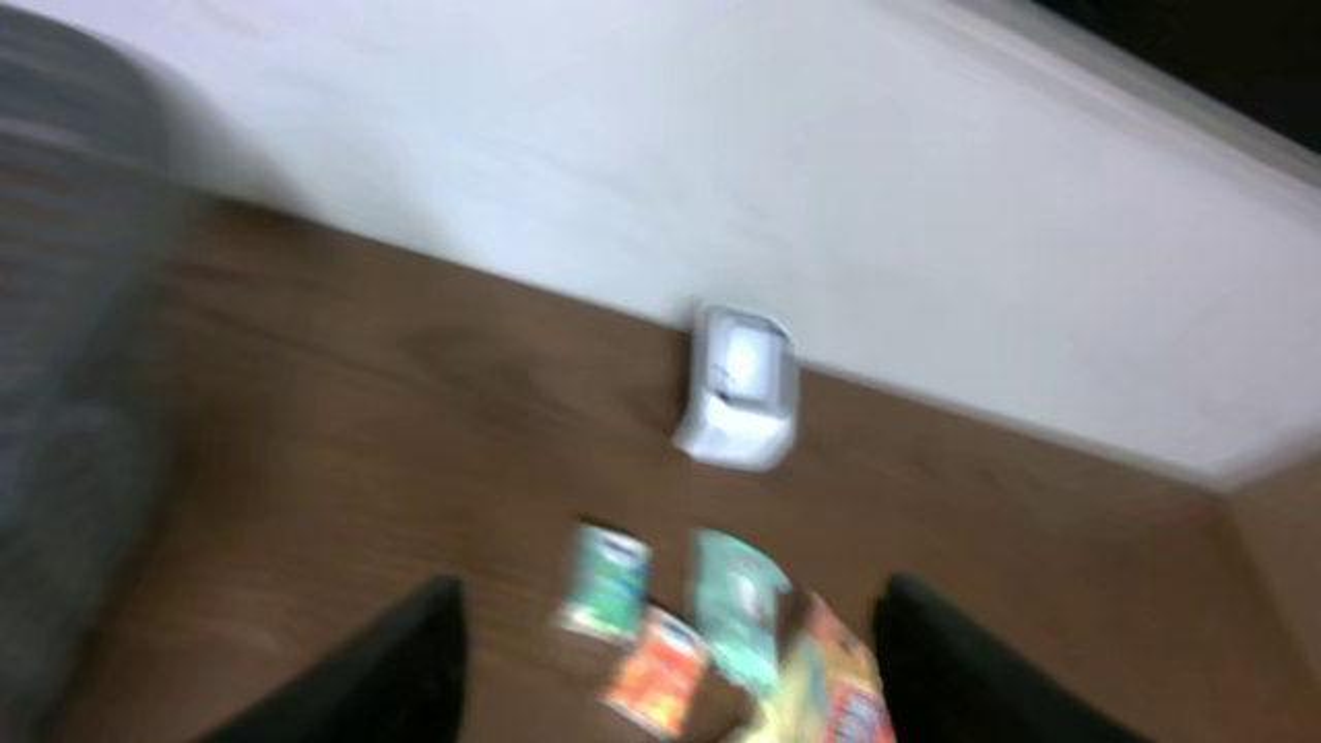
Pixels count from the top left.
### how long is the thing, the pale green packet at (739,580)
That's around 12 cm.

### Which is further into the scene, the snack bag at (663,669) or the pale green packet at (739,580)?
Looks like the pale green packet.

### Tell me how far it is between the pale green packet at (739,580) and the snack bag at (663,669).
~10 cm

